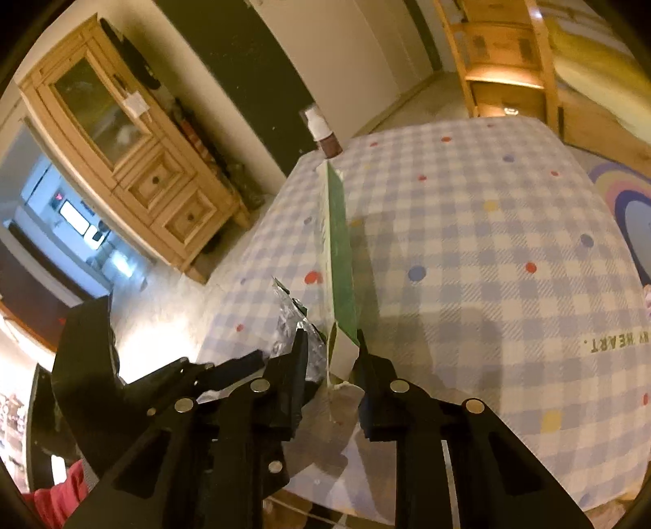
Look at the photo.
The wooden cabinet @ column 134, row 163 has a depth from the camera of 73.1 cm.
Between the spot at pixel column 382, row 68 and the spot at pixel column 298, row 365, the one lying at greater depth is the spot at pixel column 382, row 68.
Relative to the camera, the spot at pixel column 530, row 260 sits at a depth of 14.8 cm.
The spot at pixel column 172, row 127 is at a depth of 78.8 cm.
